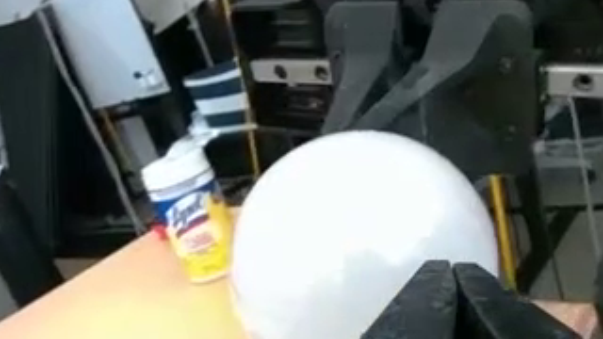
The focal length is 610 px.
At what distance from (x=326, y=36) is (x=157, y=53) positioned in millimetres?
2742

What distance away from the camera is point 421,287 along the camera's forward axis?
0.301ft

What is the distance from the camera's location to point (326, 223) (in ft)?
0.410

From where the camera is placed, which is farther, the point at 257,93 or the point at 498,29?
the point at 257,93

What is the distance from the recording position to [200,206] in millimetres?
953

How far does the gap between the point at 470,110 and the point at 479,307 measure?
0.123 metres

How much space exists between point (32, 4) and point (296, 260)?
3467 mm

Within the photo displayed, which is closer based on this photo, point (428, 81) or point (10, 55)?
point (428, 81)

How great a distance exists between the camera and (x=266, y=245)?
129 millimetres

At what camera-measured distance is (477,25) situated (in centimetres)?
18.7

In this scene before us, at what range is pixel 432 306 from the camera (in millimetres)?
84

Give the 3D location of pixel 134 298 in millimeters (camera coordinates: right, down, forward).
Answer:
(-279, 221, 1075)

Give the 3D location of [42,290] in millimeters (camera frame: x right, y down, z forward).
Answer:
(-617, 295, 1548)

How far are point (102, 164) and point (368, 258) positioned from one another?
3.451m

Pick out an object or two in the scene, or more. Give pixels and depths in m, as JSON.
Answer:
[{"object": "globe", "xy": [342, 249], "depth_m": 0.122}]

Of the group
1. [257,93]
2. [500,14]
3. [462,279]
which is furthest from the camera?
[257,93]

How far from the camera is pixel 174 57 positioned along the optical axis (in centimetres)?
301.1

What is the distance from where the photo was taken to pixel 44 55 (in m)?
3.091
